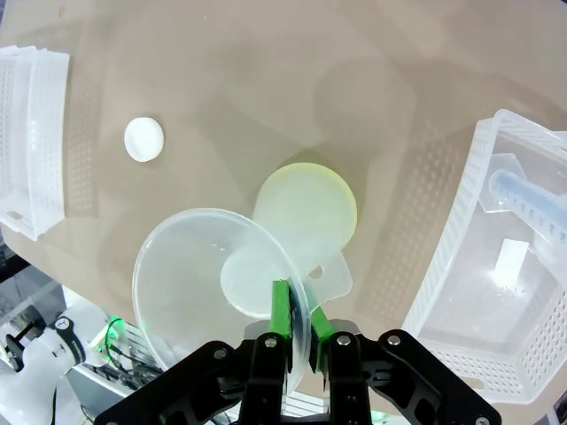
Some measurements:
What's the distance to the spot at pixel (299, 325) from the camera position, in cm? 13.0
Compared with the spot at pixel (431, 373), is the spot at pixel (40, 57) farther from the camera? yes
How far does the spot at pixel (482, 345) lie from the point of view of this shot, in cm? 33.6
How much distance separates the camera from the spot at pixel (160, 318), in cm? 17.5
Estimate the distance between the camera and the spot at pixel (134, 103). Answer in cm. 35.0
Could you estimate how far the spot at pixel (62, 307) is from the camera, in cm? 206.3
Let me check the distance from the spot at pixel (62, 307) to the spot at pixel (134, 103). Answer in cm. 249.4
